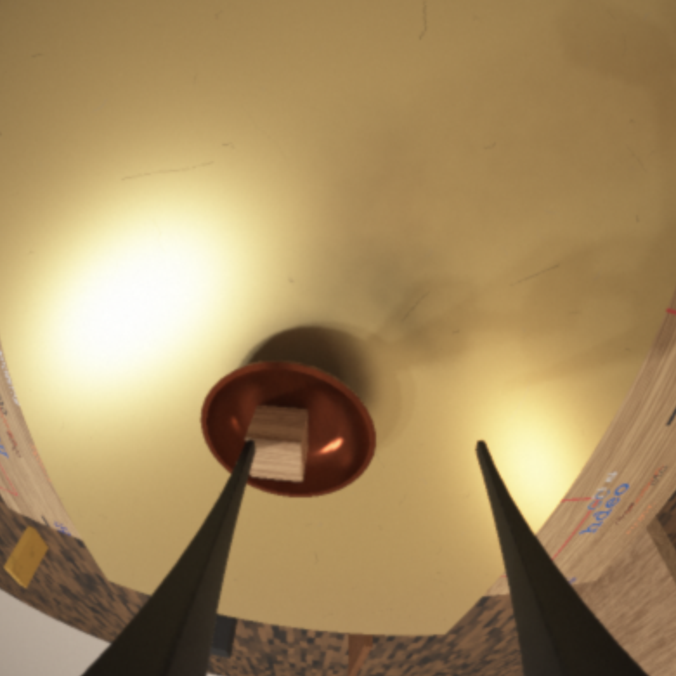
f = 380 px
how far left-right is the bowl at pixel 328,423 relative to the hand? Compared with the fingertips, the bowl sits off to the side by 1.8 cm left.
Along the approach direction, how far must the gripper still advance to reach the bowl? Along where the gripper points, the separation between its tips and the bowl is 2.7 cm.
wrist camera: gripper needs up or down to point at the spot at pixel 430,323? Pointing the TCP at the spot at pixel 430,323 means moving it in the image up.
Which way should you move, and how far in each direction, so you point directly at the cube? Before approaching the cube, the arm must first move 3.7 cm left and 0.1 cm up.
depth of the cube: The camera sees the cube at a depth of 15.9 cm.
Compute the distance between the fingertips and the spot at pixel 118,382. From the fingertips, the distance to the spot at pixel 118,382 comes to 13.9 cm.
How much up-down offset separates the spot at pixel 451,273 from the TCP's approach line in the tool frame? In the wrist view, the vertical jog that puts the tool tip in line with the spot at pixel 451,273 is 6.6 cm up.
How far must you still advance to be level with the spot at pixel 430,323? In the gripper's forward direction, the gap from the tips to the spot at pixel 430,323 measures 3.1 cm.
